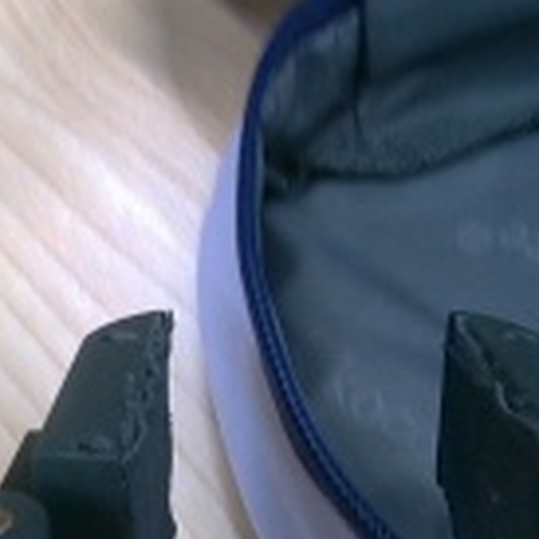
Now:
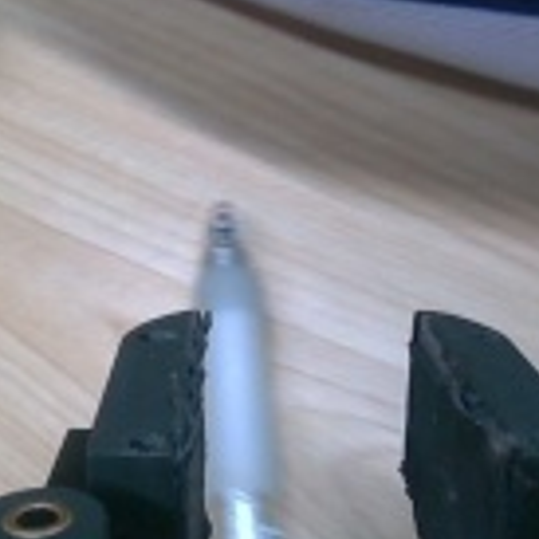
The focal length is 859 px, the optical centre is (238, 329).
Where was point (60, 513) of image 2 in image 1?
on the gripper
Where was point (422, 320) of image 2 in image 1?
on the gripper
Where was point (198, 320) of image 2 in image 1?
on the gripper
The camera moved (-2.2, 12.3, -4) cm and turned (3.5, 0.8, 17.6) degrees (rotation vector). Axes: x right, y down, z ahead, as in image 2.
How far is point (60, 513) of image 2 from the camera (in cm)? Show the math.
Same point in image 1: it moves with the camera, so can't triangulate
Depth ≈ 7.0 cm
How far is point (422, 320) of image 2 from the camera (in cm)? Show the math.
Same point in image 1: it moves with the camera, so can't triangulate
Depth ≈ 9.8 cm
